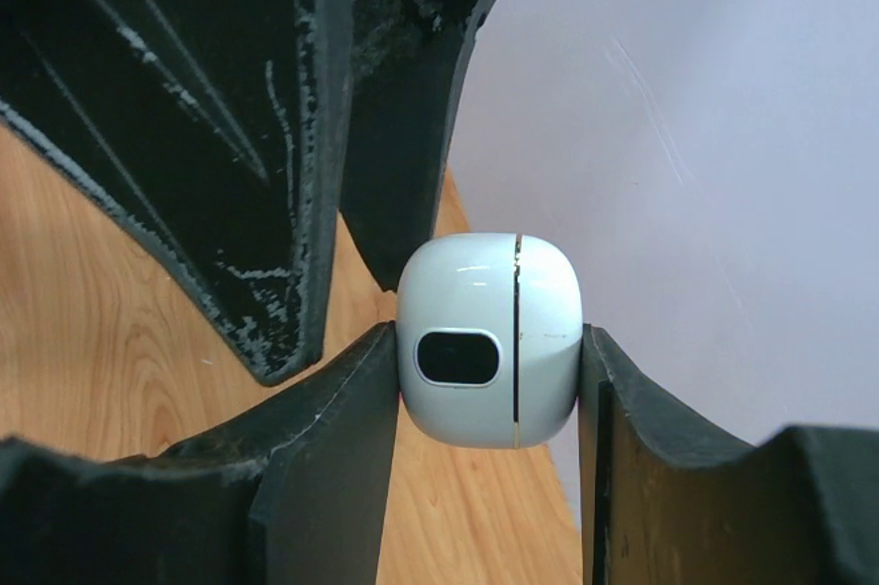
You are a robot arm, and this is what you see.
> Test: the white charging case seen at 487,296 width greater than 4 in?
Options: Yes | No
No
